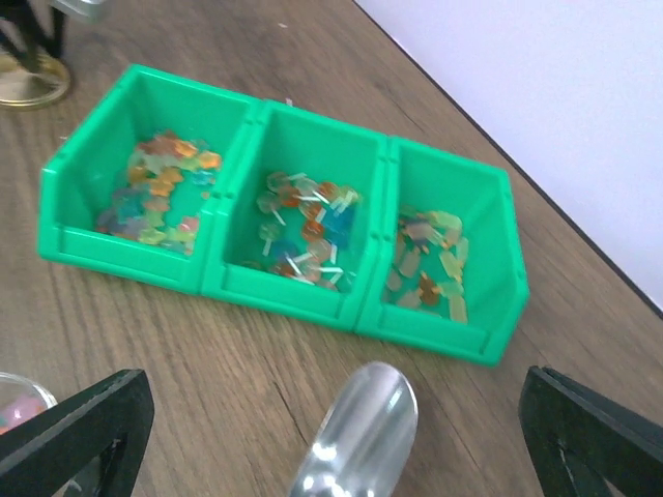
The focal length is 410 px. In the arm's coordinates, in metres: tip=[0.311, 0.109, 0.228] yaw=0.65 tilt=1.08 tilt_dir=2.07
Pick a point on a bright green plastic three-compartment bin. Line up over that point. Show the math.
Bright green plastic three-compartment bin: pixel (261, 137)
Going straight down, the gripper lands at: (250, 484)
Error right in the image ~ -0.028 m, after correcting for the viewing angle (in raw pixels, the point is right of the landing spot)
Error up in the image ~ 0.247 m
Image right, in the arm's axes = (cos(yaw), sin(yaw)) = (cos(0.65), sin(0.65)) = (0.796, 0.605)
Image up, in the arm's axes = (-sin(yaw), cos(yaw)) = (-0.605, 0.796)
Move = error right * image right + error up * image up = -0.028 * (0.796, 0.605) + 0.247 * (-0.605, 0.796) = (-0.172, 0.180) m
Target = tip + move = (0.311, 0.109) + (-0.172, 0.180) = (0.139, 0.289) m
Length of the move = sqrt((-0.172)**2 + 0.180**2) = 0.249 m
Lined up before moving (within 0.02 m)? 0.249 >= 0.02, so no
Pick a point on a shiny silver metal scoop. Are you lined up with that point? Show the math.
Shiny silver metal scoop: pixel (357, 455)
Going straight down, the gripper lands at: (250, 484)
Error right in the image ~ 0.062 m
Error up in the image ~ 0.016 m
Image right, in the arm's axes = (cos(yaw), sin(yaw)) = (cos(0.65), sin(0.65)) = (0.796, 0.605)
Image up, in the arm's axes = (-sin(yaw), cos(yaw)) = (-0.605, 0.796)
Move = error right * image right + error up * image up = 0.062 * (0.796, 0.605) + 0.016 * (-0.605, 0.796) = (0.040, 0.050) m
Target = tip + move = (0.311, 0.109) + (0.040, 0.050) = (0.351, 0.159) m
Length of the move = sqrt(0.040**2 + 0.050**2) = 0.064 m
Lined up (within 0.02 m)? 0.064 >= 0.02, so no
